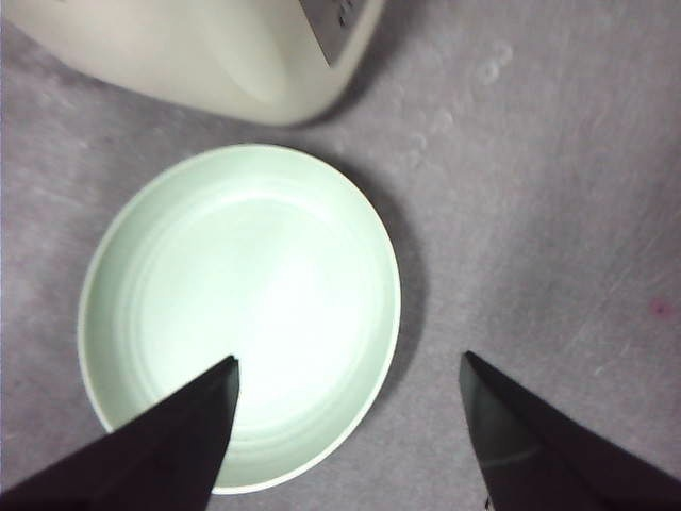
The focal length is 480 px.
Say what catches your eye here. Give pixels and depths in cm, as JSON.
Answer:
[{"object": "plate", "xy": [238, 314], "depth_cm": 29.6}]

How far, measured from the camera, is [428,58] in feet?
1.026

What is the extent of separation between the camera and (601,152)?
272 millimetres

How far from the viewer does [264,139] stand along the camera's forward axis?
328mm

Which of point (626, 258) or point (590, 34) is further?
point (590, 34)

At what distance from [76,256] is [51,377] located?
0.274ft

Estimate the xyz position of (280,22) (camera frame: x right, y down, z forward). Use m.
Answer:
(-0.032, -0.110, 0.228)

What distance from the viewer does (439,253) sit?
281 mm

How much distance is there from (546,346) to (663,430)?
65mm

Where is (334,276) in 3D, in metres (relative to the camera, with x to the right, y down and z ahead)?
(-0.009, 0.013, 0.286)

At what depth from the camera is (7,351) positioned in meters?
0.336

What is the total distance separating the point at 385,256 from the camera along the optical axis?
0.863 ft

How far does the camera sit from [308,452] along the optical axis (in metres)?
0.252

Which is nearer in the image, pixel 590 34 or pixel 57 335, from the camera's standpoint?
pixel 590 34

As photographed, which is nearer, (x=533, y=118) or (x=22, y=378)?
(x=533, y=118)

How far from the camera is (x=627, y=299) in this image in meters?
0.252

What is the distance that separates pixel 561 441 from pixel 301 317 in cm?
21.6

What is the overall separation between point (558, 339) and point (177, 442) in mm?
220
